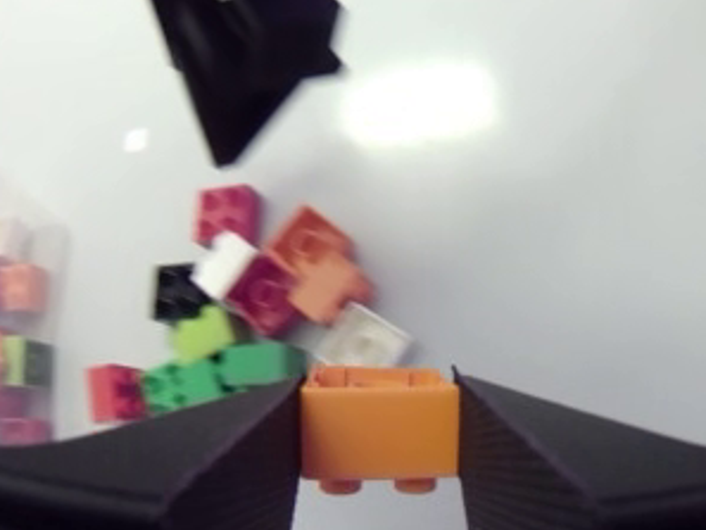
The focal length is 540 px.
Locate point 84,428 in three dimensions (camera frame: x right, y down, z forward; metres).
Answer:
(-0.170, 0.104, 0.299)

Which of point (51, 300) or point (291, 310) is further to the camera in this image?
point (51, 300)

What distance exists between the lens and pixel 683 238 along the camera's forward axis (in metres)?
0.24

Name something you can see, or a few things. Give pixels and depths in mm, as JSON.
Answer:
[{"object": "orange brick", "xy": [381, 433], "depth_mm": 101}]

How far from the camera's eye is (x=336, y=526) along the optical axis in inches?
9.72

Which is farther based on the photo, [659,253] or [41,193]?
[41,193]

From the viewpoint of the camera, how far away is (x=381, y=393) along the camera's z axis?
0.10 m

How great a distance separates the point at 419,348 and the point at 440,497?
0.07 meters

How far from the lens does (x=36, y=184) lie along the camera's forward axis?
0.37 m

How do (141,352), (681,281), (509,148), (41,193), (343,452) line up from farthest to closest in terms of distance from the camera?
(41,193) > (141,352) > (509,148) > (681,281) > (343,452)

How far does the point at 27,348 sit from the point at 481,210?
0.28 metres

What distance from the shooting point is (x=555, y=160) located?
26.7cm

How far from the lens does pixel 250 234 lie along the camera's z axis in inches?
11.40

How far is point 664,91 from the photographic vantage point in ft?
0.85

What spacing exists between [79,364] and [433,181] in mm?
247

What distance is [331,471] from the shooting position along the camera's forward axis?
0.10 metres

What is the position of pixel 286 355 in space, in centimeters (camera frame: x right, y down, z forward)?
(-3.1, 4.2, 24.7)

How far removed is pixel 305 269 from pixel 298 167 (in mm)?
72
